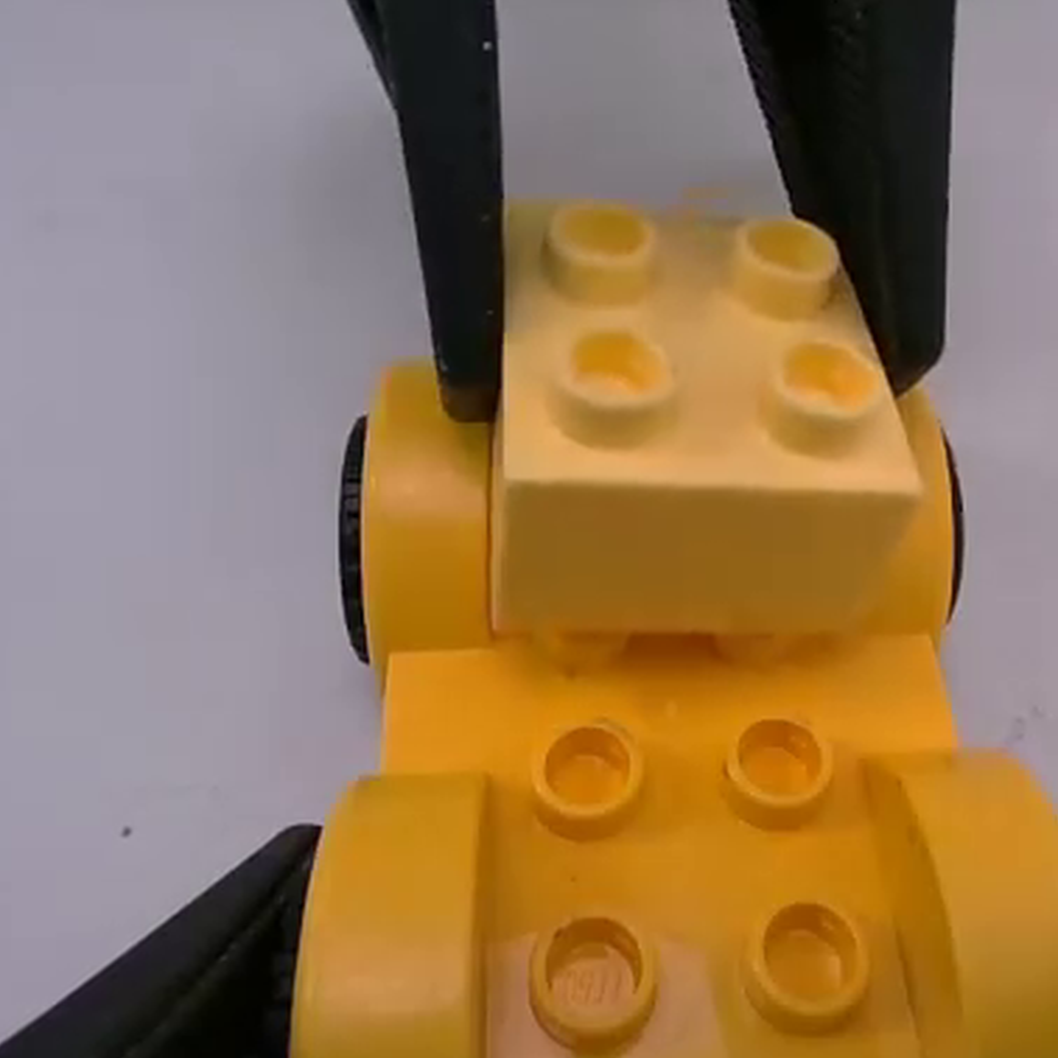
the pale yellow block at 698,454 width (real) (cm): 3
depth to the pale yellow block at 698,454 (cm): 8
